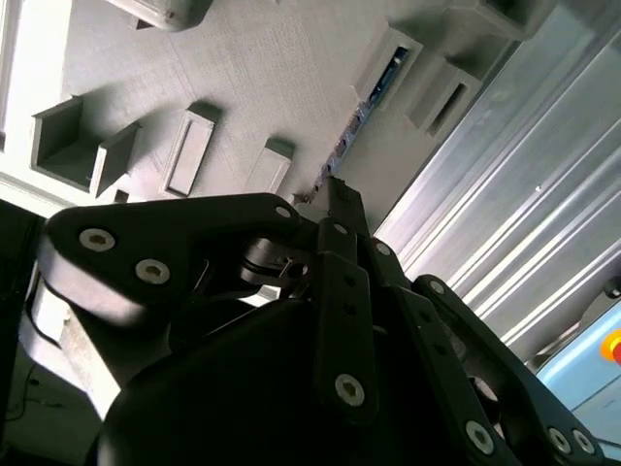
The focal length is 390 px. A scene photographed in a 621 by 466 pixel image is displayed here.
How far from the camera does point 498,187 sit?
0.812 feet

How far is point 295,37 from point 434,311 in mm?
160

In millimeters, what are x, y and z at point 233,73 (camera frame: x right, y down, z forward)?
(-41, -85, 208)

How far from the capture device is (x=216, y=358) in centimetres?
6.9

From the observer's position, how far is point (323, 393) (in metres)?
0.063

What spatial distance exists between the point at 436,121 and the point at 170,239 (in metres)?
0.165

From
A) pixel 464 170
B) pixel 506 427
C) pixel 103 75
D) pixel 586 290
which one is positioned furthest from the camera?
pixel 586 290

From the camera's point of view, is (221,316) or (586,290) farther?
(586,290)

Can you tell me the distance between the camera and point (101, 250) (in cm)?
7.4

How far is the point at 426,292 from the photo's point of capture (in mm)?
121

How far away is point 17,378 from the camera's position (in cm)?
151.5

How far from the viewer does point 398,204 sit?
25.5cm

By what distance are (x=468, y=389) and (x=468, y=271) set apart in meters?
0.222

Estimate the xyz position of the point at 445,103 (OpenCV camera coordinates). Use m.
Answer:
(0.072, -0.066, 0.201)

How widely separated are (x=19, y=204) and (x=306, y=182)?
7.87 inches

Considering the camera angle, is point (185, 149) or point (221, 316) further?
point (185, 149)

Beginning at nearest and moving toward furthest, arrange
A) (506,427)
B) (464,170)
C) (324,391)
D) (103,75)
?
1. (324,391)
2. (506,427)
3. (103,75)
4. (464,170)

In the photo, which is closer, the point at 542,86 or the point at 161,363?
the point at 161,363

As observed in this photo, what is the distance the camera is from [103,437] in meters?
0.053

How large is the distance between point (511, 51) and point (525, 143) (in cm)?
5.5

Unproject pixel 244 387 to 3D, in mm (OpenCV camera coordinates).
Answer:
(-11, 27, 66)

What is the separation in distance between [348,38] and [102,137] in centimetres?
15.5

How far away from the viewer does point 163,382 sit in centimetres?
6.0
